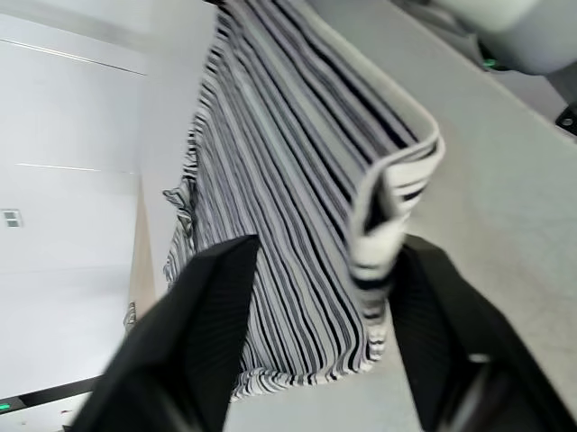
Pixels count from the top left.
Depth-wise, of point <222, 267> and point <356, 363>, the nearer is point <222, 267>.
Point <244, 86> is farther from the camera than point <507, 26> by 0.127 metres.
Point <240, 256> is at a depth of 0.082 metres.
The distance separating point <240, 256> and point <244, 86> is roughly 0.196 metres.
The segment joining point <507, 26> and point <356, 363> has a length of 0.154 metres.
Point <554, 235> sits 0.081 metres from the camera.
Point <523, 247> has a depth from the camera of 0.087 metres.
